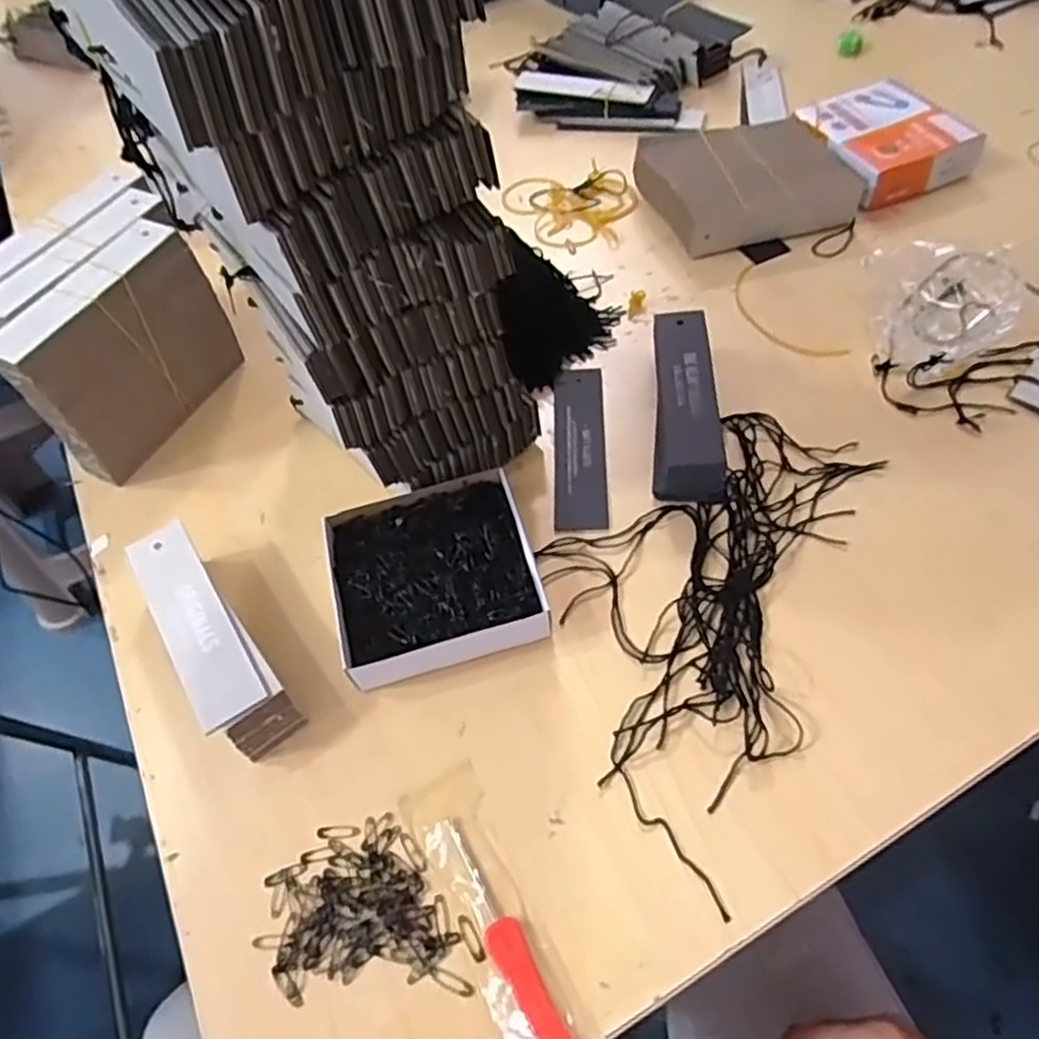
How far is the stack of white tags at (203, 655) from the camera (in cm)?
37.5
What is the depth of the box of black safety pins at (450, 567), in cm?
39.2
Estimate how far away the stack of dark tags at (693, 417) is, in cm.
44.0
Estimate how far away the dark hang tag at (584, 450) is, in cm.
45.0
